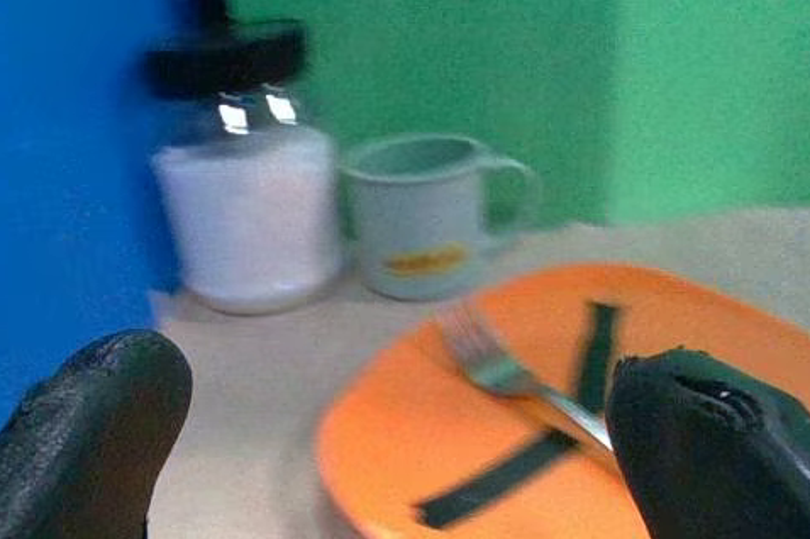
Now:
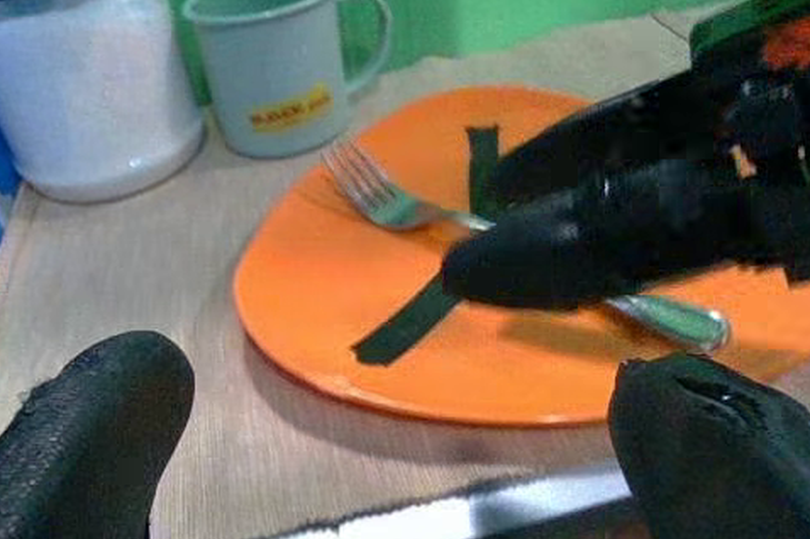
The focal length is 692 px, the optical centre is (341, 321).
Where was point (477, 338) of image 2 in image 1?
[543, 525]
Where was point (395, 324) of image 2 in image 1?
[463, 489]
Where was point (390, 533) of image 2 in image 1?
out of view
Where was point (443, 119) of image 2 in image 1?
[568, 290]
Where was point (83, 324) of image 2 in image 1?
[196, 425]
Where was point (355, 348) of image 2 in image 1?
[416, 505]
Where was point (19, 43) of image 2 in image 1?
[201, 178]
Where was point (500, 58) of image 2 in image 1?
[647, 233]
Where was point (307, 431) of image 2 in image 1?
out of view
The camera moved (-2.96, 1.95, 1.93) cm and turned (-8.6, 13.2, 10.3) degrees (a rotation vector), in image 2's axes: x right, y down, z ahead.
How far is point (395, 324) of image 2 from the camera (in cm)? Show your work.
In image 1: (463, 489)
Lens distortion: small
Corrected for the turn = (463, 489) rotated by (8.6, -13.2, -10.3) degrees = (320, 371)
Parallax in x = 320 - 395 = -75 px
Pixels from centre = 320 - 341 = -21 px
Depth = (focal length * move right - pixels from centre * move ahead) / parallax = (692 * (-2.96) - (-21) * 1.93) / (-75) = (-2048.32 - (-40.53)) / (-75) = -2007.79 / (-75) = 26.8 cm
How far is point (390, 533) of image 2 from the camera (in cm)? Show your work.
In image 1: out of view, so can't triangulate
Depth by eye: about 20.9 cm
